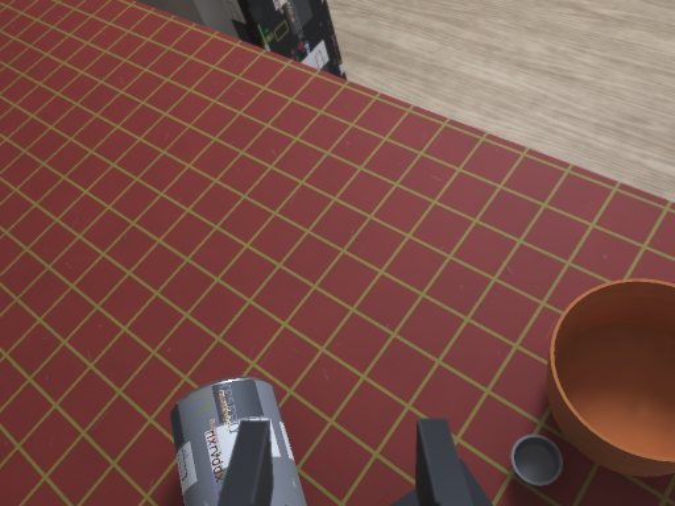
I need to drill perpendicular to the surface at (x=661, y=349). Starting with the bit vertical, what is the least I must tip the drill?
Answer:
0 deg
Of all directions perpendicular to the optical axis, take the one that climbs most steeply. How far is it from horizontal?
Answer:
34 deg
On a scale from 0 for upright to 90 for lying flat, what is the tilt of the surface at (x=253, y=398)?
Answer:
40 deg
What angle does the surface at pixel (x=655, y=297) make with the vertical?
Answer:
2 deg
